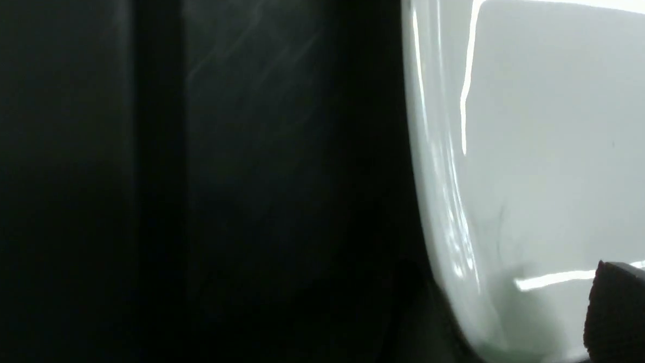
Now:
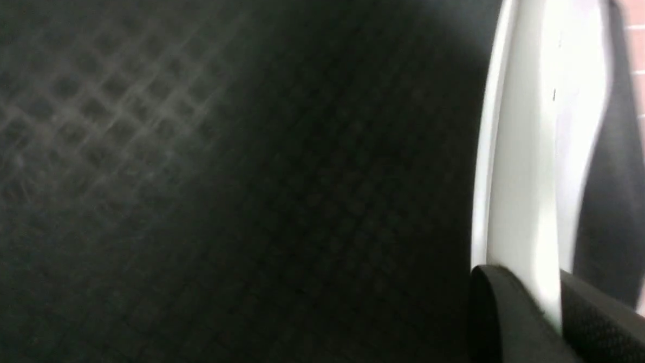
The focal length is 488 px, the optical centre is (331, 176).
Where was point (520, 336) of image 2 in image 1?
on the gripper
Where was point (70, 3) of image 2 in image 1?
out of view
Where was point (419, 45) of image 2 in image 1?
out of view
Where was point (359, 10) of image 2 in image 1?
out of view
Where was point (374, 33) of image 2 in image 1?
out of view
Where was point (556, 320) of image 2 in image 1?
on the gripper
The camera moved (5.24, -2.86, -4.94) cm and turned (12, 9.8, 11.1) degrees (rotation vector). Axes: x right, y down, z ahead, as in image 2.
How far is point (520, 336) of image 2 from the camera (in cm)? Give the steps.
Match in image 1: it moves with the camera, so can't triangulate
Estimated depth ≈ 9.0 cm
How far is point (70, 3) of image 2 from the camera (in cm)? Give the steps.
Match in image 1: out of view, so can't triangulate
Estimated depth ≈ 15.8 cm
